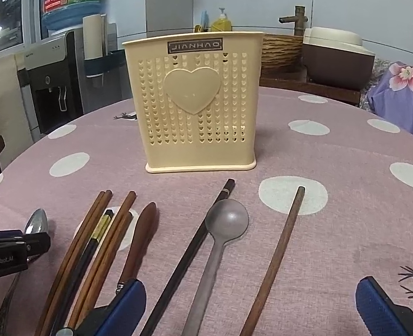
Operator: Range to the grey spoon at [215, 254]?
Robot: About 7.4 in
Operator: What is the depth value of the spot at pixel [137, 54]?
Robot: About 9.4 in
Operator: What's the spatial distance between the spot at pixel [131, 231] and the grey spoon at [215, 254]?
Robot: About 3.3 in
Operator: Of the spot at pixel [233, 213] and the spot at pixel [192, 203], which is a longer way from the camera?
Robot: The spot at pixel [192, 203]
